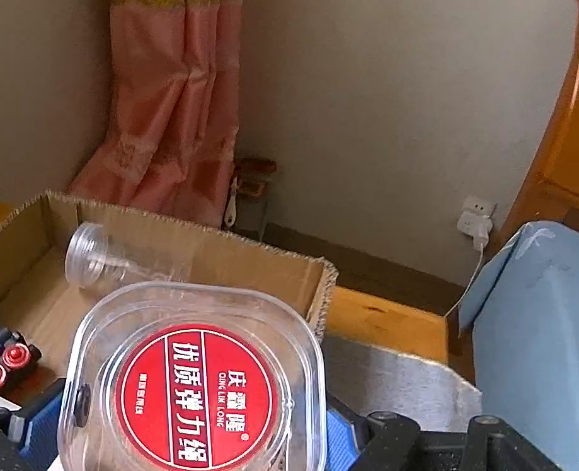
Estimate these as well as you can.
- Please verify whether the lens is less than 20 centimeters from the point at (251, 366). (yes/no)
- yes
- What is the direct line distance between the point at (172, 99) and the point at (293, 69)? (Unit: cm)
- ~36.3 centimeters
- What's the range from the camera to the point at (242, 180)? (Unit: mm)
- Estimated at 1129 millimeters.
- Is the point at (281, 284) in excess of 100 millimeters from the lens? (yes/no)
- yes
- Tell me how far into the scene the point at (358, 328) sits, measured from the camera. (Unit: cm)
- Around 40.3 centimeters.
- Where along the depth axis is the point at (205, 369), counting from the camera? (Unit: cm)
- Somewhere near 11.2 centimeters.
